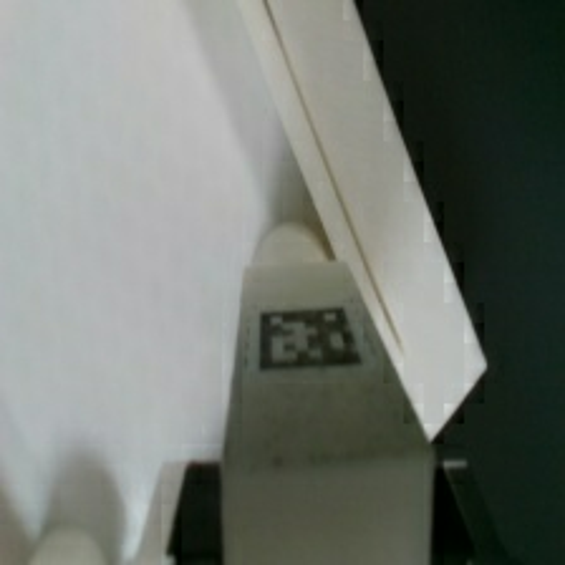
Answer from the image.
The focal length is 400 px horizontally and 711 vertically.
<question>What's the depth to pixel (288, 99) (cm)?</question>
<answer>11.7 cm</answer>
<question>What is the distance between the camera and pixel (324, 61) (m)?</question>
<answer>0.117 m</answer>
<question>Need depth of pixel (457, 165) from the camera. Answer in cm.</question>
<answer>14.9 cm</answer>
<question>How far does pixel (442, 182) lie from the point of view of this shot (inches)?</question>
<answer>5.9 in</answer>
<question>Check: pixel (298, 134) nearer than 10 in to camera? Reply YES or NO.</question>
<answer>YES</answer>
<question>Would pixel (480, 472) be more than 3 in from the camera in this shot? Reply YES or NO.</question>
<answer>YES</answer>
